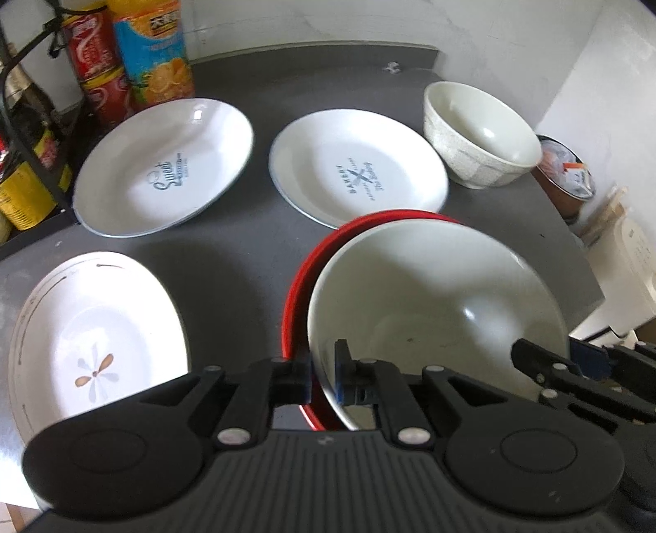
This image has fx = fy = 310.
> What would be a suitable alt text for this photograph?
A black robotic gripper is positioned over a grey countertop holding several dishes and bowls, with a rack of drinks and food containers to the left.
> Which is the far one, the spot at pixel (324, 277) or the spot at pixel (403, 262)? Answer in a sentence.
Out of the spot at pixel (324, 277) and the spot at pixel (403, 262), the one further from the camera is the spot at pixel (403, 262).
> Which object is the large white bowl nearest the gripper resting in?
A red bowl
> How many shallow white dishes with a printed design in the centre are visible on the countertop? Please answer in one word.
Three
